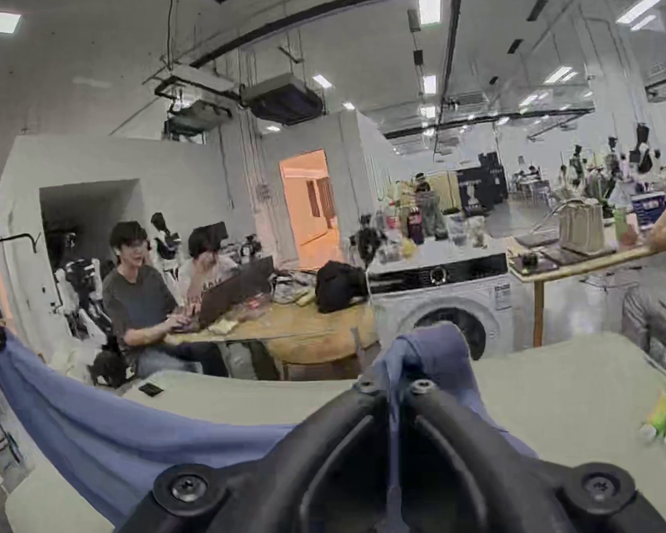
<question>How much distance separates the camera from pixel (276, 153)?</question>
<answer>Around 615.3 centimetres</answer>
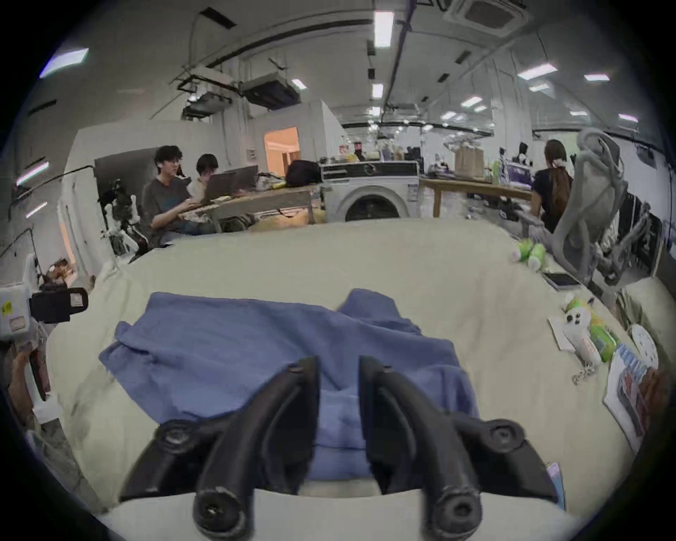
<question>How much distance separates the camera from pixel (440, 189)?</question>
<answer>Around 106.7 centimetres</answer>
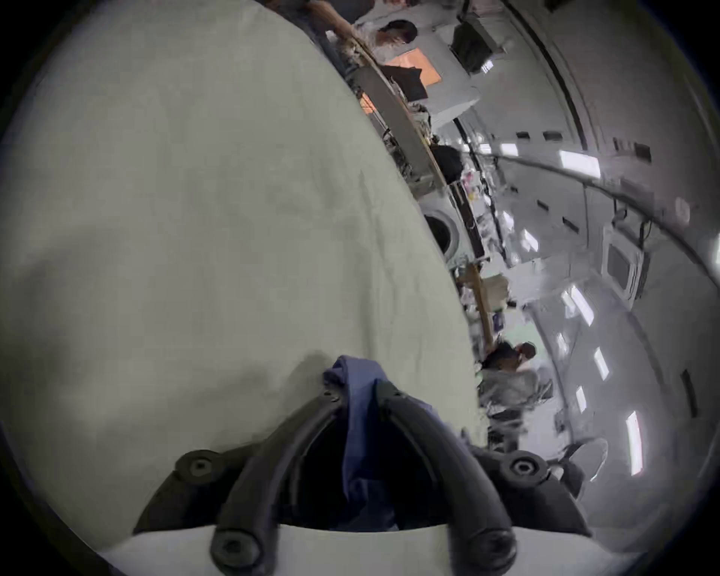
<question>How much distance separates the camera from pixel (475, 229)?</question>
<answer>Around 127.5 centimetres</answer>
